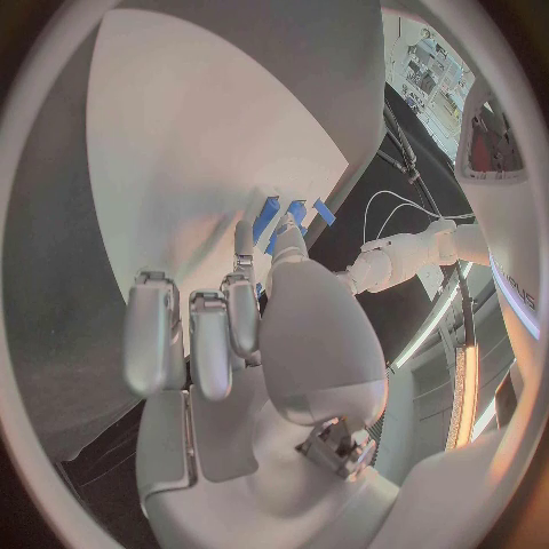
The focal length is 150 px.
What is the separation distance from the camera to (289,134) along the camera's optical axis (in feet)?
0.328

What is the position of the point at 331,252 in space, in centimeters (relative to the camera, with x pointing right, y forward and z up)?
(30.1, 70.8, 8.4)

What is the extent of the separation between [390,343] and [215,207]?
3.640ft

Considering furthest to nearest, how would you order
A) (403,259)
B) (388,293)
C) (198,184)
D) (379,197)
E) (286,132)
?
(388,293)
(379,197)
(403,259)
(286,132)
(198,184)

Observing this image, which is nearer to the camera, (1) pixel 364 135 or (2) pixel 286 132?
(2) pixel 286 132

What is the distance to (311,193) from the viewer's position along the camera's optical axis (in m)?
0.219

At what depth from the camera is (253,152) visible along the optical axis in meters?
0.089

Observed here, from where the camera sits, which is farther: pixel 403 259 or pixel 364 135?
pixel 403 259

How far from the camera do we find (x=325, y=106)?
0.338 ft

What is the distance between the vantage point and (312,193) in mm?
221

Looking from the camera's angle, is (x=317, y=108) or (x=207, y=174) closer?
(x=207, y=174)

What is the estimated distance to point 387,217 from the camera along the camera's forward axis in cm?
55.7

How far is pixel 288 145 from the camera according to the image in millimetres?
109

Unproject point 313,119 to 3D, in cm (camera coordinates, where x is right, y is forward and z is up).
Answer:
(3.9, 10.6, 10.9)

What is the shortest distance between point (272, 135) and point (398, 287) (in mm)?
936

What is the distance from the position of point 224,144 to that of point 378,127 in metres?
0.425

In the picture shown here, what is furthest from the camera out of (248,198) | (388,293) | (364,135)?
(388,293)

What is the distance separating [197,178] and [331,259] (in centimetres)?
72.9

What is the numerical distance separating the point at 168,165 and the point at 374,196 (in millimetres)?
753

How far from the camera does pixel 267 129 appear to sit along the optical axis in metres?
0.083

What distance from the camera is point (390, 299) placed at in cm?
70.2

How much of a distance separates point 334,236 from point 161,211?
0.725 meters

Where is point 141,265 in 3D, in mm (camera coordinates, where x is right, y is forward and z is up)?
(-79, 75, 4)
